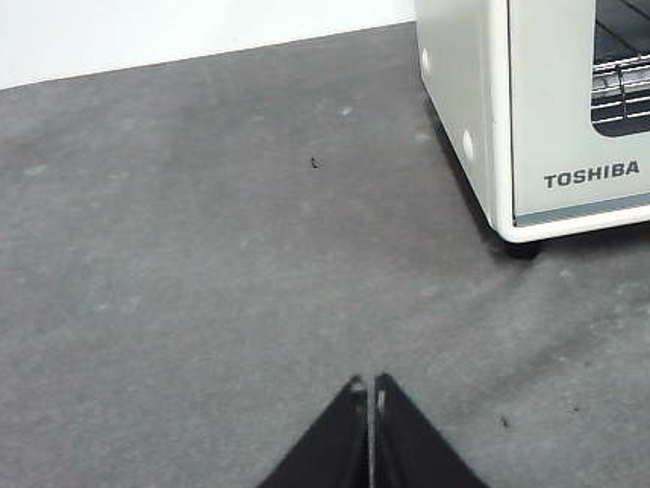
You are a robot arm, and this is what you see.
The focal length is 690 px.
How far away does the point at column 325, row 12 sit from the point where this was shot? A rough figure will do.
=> That's 0.69 meters.
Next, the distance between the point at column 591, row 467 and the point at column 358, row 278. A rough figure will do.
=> Best guess: 0.15 meters.
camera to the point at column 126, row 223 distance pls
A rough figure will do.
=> Its depth is about 0.44 meters.
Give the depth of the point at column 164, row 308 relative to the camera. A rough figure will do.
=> Approximately 0.36 meters.
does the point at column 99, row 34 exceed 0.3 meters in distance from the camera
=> Yes
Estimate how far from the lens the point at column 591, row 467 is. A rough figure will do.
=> Somewhere near 0.24 meters.
